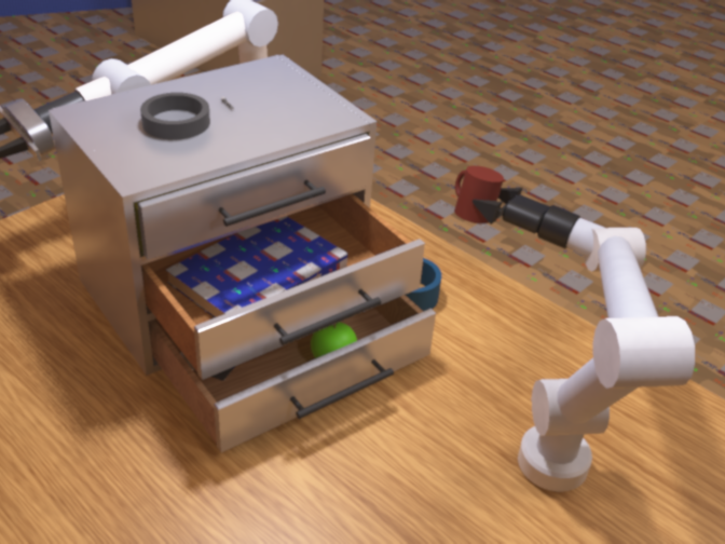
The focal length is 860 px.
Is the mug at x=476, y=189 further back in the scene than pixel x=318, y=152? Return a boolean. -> True
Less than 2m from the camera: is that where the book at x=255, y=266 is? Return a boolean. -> True
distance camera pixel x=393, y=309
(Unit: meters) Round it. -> 1.3m.
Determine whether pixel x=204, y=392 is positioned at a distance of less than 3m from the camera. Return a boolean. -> True
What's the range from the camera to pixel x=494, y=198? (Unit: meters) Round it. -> It's about 1.5m away.
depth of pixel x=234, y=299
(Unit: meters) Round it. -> Approximately 1.2m.
